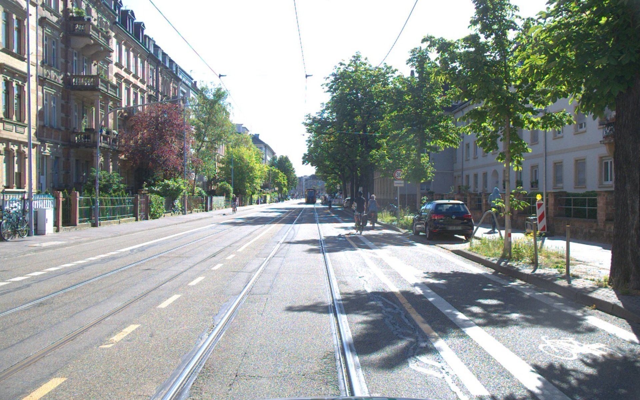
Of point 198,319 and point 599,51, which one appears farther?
point 599,51

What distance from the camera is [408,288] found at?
8817 millimetres

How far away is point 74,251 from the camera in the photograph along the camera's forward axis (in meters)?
14.8

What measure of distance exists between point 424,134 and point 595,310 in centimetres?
2019

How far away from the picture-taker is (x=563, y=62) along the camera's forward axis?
26.7 feet

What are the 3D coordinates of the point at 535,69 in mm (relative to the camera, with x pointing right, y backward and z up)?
(3331, -8546, 1929)

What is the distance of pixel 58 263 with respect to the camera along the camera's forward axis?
1185 centimetres

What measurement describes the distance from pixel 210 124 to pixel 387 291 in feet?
184

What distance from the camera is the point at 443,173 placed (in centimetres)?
5865

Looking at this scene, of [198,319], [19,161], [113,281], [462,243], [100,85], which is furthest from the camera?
[100,85]

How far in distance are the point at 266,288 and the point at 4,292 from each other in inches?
159

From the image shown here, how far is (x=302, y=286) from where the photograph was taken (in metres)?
8.97

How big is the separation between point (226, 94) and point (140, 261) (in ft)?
169

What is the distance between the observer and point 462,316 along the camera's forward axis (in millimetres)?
6780

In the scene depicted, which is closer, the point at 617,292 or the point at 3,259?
the point at 617,292

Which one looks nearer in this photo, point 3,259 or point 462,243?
point 3,259

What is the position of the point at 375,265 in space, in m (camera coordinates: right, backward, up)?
(1.08, -11.68, -1.41)

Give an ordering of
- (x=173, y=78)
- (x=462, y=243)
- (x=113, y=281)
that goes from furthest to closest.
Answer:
(x=173, y=78) > (x=462, y=243) > (x=113, y=281)

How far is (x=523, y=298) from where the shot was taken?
26.9 ft

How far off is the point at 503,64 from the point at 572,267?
5983 mm

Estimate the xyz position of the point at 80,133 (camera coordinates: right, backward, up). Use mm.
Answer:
(-17096, -37569, 4224)

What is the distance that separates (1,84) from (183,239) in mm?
17684

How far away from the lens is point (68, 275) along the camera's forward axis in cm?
1001
